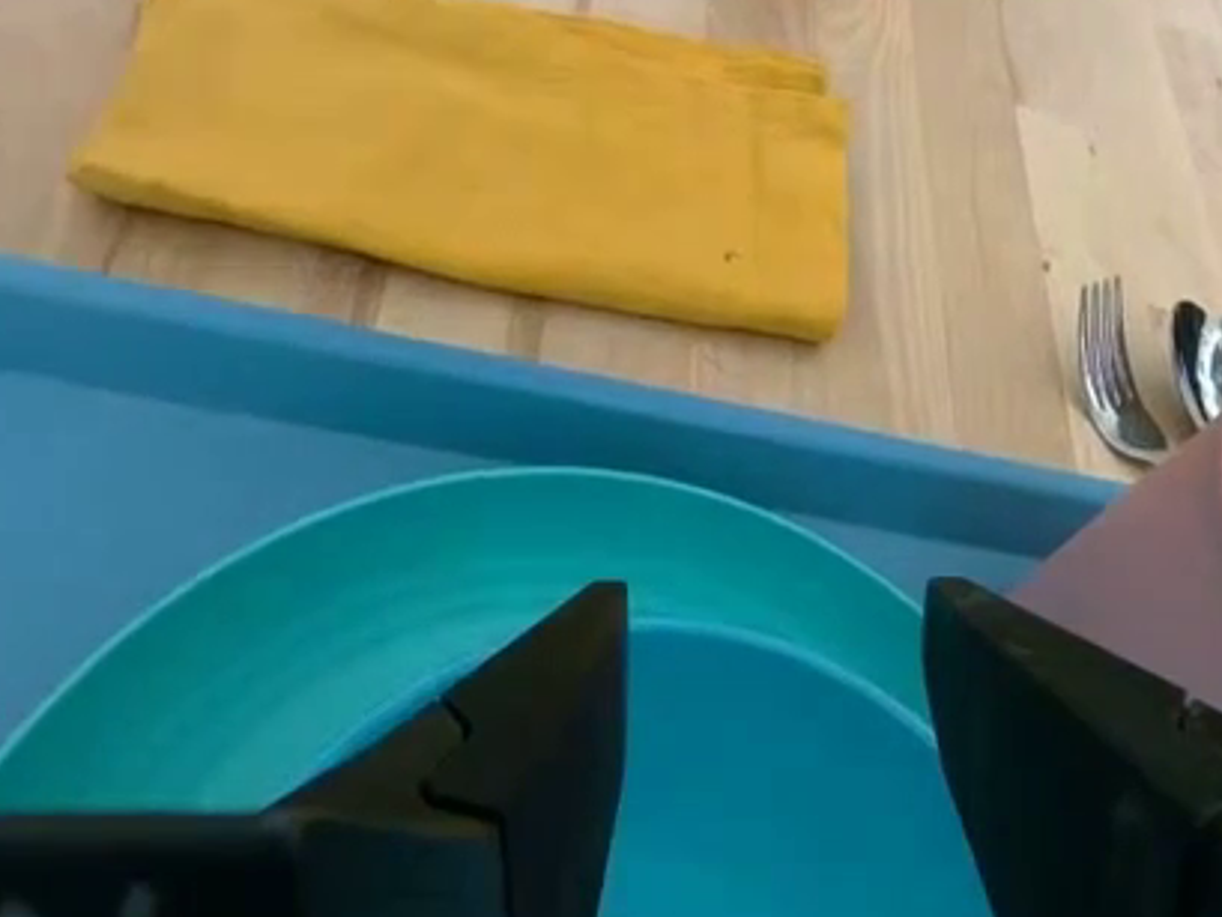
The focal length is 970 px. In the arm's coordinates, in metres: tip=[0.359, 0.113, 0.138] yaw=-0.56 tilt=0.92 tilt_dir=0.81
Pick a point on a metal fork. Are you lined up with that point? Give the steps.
Metal fork: pixel (1115, 410)
Spot straight below the gripper: (569, 824)
Gap right in the image: about 0.189 m
Gap up in the image: about 0.149 m
Image right, in the arm's axes = (cos(yaw), sin(yaw)) = (cos(-0.56), sin(-0.56)) = (0.847, -0.531)
Image up, in the arm's axes = (-sin(yaw), cos(yaw)) = (0.531, 0.847)
Move = gap right * image right + gap up * image up = 0.189 * (0.847, -0.531) + 0.149 * (0.531, 0.847) = (0.239, 0.026) m
Target = tip + move = (0.359, 0.113) + (0.239, 0.026) = (0.598, 0.139) m
Distance to move = sqrt(0.239^2 + 0.026^2) = 0.240 m
Lined up (within 0.02 m)? 0.240 >= 0.02, so no
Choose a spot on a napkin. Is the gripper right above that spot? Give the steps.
Napkin: pixel (572, 159)
Spot straight below the gripper: (569, 824)
Gap right in the image: about -0.014 m
Gap up in the image: about 0.206 m
Image right, in the arm's axes = (cos(yaw), sin(yaw)) = (cos(-0.56), sin(-0.56)) = (0.847, -0.531)
Image up, in the arm's axes = (-sin(yaw), cos(yaw)) = (0.531, 0.847)
Move = gap right * image right + gap up * image up = -0.014 * (0.847, -0.531) + 0.206 * (0.531, 0.847) = (0.098, 0.182) m
Target = tip + move = (0.359, 0.113) + (0.098, 0.182) = (0.457, 0.295) m
Distance to move = sqrt(0.098^2 + 0.182^2) = 0.207 m
Lined up (within 0.02 m)? 0.207 >= 0.02, so no
